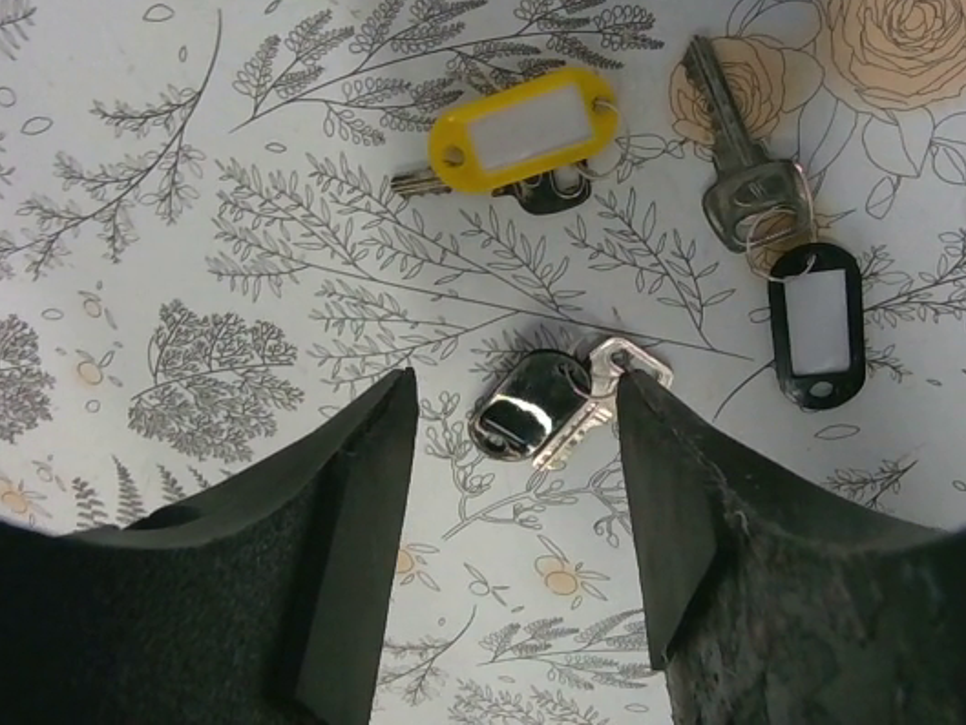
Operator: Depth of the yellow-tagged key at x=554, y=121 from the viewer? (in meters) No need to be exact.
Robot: 0.17 m.
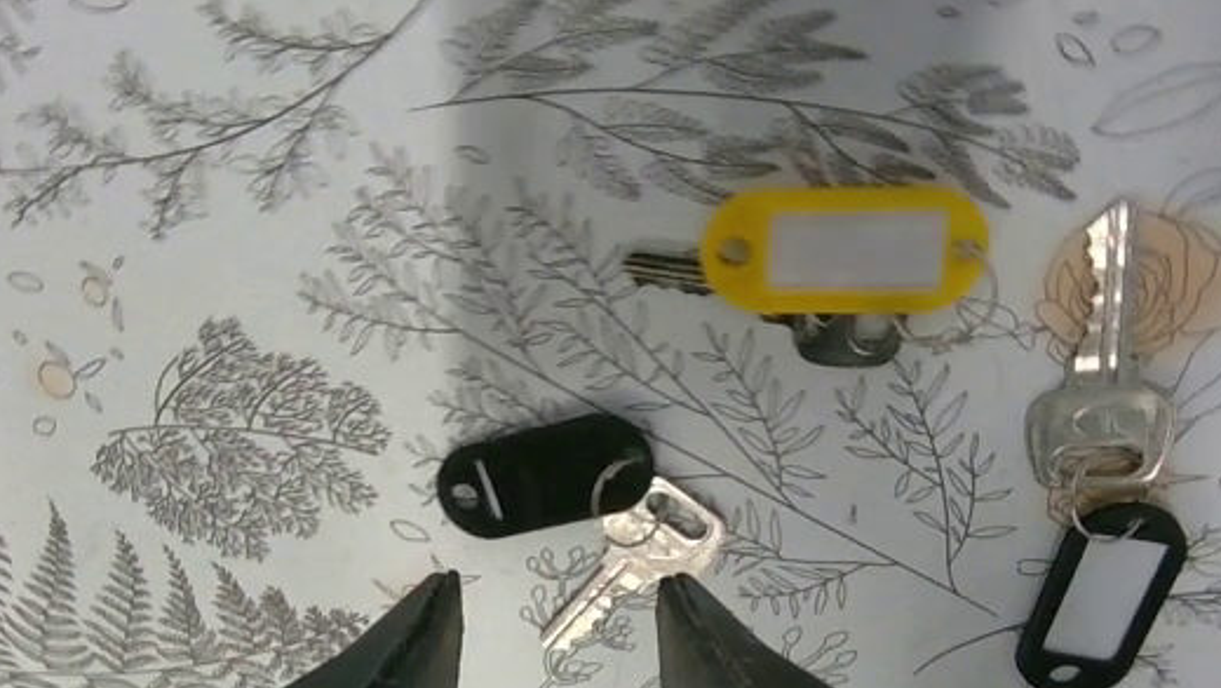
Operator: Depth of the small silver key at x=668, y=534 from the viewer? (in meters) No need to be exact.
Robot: 0.20 m.
